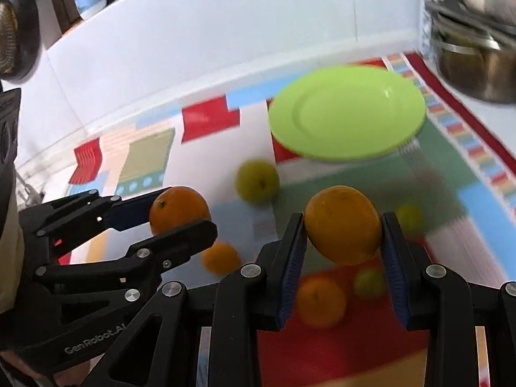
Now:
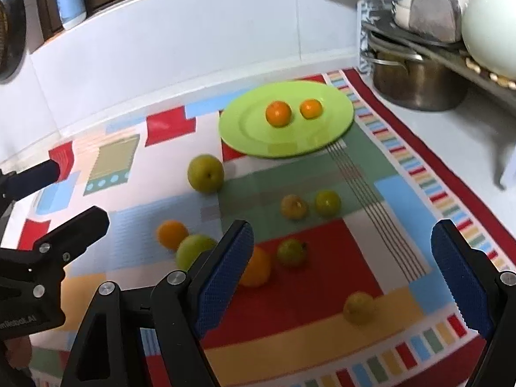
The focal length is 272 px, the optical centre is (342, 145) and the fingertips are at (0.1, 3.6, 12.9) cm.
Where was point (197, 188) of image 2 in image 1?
[248, 198]
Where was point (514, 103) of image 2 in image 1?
out of view
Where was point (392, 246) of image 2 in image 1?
[480, 272]
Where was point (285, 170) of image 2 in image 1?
[352, 176]
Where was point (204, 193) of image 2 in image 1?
[257, 204]
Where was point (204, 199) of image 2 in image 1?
[257, 211]
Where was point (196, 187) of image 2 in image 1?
[246, 197]
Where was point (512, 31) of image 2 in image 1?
out of view
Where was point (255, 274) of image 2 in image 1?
[327, 310]
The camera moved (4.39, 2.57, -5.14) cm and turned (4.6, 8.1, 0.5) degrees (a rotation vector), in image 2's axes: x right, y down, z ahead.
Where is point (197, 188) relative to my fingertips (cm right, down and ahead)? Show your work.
Match in image 1: (248, 198)
Lens distortion: large, but it mostly cancels out here
Corrected for the turn = (248, 198) rotated by (-4.6, -8.1, -0.5) degrees = (201, 226)
Parallax in y = 226 - 188 = 38 px
Pixels from centre = 226 - 145 = 81 px
Depth = (focal length * move down - pixels from centre * move ahead) / parallax = (272 * 2.57 - 81 * (-5.14)) / 38 = (699.04 - (-416.34)) / 38 = 1115.38 / 38 = 29.4 cm
Right of the camera: about -17.7 cm
Down from the camera: about 5.2 cm
Offset = (right, down, depth) - fingertips = (-17.7, 5.2, 29.4) - (0.1, 3.6, 12.9) = (-17.8, 1.6, 16.5) cm
Between the fingers? no
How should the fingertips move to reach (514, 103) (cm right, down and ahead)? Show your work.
Match in image 1: out of view, so can't triangulate
Estimated depth: about 26.0 cm
Right of the camera: about 19.4 cm
Down from the camera: about -4.8 cm
Offset = (right, down, depth) - fingertips = (19.4, -4.8, 26.0) - (0.1, 3.6, 12.9) = (19.3, -8.4, 13.1) cm
Between the fingers? no
